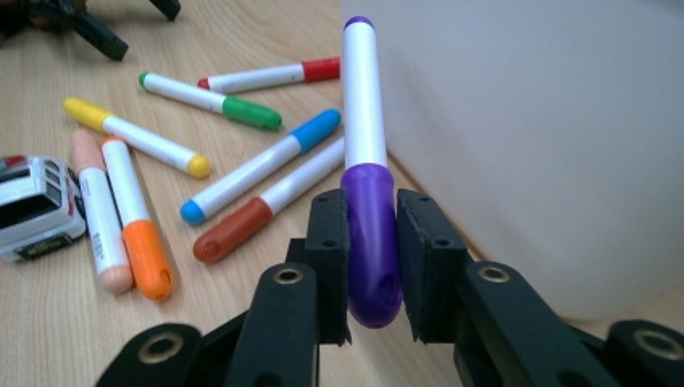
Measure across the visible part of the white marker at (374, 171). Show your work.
True span ≈ 1.5 cm
Endpoints: (345, 174), (390, 170)
Apparent span = √((390 - 345)² + (174 - 170)²) = 45 px
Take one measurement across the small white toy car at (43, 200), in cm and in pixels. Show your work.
True span ≈ 5.3 cm
Endpoints: (43, 157), (43, 253)
Apparent span = 253 - 157 = 96 px
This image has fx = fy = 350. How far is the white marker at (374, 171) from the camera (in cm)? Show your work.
Distance = focal length · true span / apparent span = 350 · 1.5 / 45 = 11.7 cm
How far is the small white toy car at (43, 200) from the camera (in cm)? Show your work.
Distance = focal length · true span / apparent span = 350 · 5.3 / 96 = 19.3 cm
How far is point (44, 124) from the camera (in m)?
0.263
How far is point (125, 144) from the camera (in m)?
0.238
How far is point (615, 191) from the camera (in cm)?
11.9
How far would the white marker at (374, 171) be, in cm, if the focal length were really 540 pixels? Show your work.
Distance = focal length · true span / apparent span = 540 · 1.5 / 45 = 18.0 cm
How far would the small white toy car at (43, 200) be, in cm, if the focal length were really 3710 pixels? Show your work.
Distance = focal length · true span / apparent span = 3710 · 5.3 / 96 = 204.8 cm
